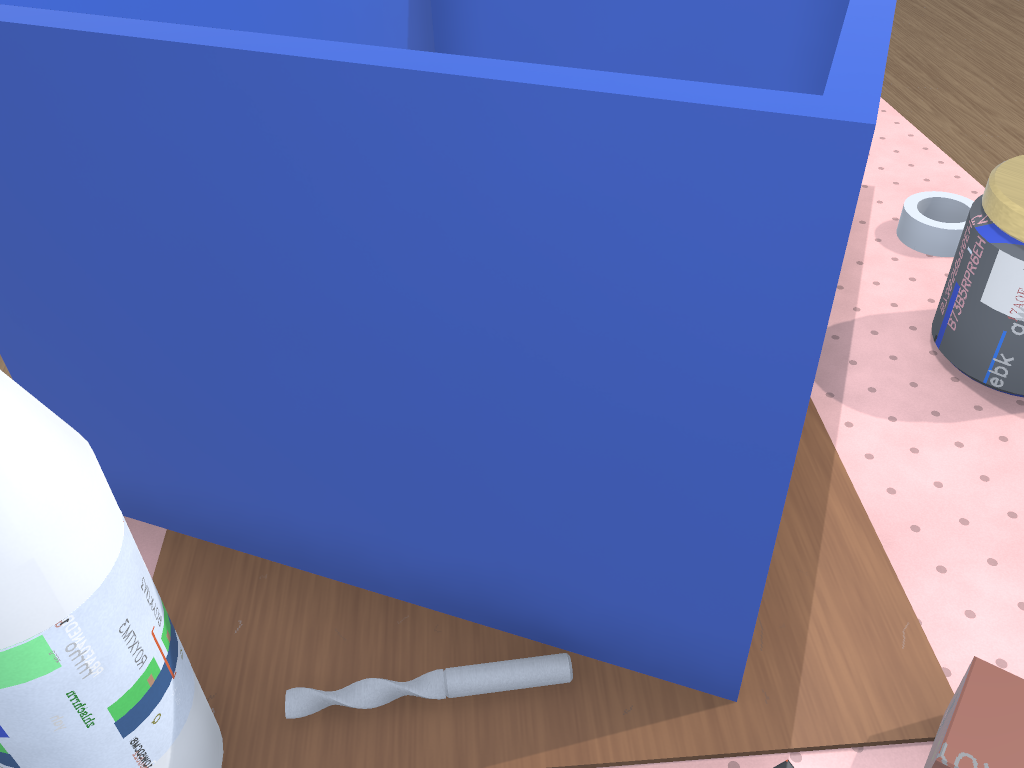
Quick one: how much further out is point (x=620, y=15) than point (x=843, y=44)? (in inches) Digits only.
14.2
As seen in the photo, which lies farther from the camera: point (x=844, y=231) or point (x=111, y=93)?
point (x=111, y=93)
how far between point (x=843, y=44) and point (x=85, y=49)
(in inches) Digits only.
7.8
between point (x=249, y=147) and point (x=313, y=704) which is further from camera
point (x=313, y=704)
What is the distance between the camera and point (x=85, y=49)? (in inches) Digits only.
9.8
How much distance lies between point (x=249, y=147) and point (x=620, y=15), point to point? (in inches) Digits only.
15.7
